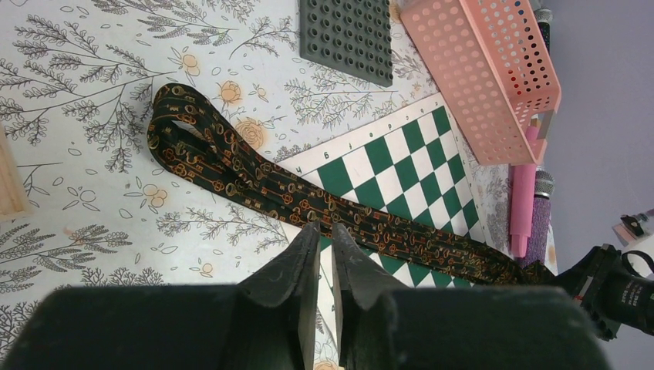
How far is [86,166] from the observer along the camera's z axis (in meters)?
0.214

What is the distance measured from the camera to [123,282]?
0.221 metres

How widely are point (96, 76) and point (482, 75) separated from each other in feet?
1.358

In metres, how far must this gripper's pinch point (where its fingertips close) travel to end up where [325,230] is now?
0.172

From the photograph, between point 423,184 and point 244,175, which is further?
point 423,184

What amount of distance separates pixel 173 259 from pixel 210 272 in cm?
3.0

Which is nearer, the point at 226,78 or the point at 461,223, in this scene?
the point at 226,78

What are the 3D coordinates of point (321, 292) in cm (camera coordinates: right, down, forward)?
(-0.7, 10.0, 31.8)

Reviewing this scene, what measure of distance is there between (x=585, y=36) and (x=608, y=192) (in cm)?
32.0

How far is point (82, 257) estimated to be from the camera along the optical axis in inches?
8.20

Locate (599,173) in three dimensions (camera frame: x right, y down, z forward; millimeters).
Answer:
(548, -31, 662)

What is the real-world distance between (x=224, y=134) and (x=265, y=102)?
70 millimetres

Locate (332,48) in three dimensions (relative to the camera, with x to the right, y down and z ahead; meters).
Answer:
(0.004, -0.147, 0.346)

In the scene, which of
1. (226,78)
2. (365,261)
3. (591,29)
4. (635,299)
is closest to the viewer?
(365,261)

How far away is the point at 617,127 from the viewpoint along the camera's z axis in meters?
0.638

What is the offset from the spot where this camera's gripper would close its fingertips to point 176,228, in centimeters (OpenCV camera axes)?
(-11.1, 1.1, 9.5)

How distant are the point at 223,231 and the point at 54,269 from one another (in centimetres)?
10.7

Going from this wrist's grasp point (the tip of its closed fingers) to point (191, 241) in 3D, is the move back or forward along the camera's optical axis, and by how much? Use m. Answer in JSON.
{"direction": "forward", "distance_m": 0.101}

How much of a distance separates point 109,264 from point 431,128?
399 millimetres

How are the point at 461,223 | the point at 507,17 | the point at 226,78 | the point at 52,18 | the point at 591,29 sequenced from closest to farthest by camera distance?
the point at 52,18, the point at 226,78, the point at 461,223, the point at 507,17, the point at 591,29

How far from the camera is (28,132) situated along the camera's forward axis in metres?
0.198

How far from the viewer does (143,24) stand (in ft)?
0.800

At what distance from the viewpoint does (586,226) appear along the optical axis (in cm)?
68.3

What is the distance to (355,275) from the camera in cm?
8.5

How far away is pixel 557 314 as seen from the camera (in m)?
0.032

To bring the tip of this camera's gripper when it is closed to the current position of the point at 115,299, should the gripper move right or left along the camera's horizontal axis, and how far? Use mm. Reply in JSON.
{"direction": "left", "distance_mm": 19}

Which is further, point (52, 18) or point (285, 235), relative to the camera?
point (285, 235)
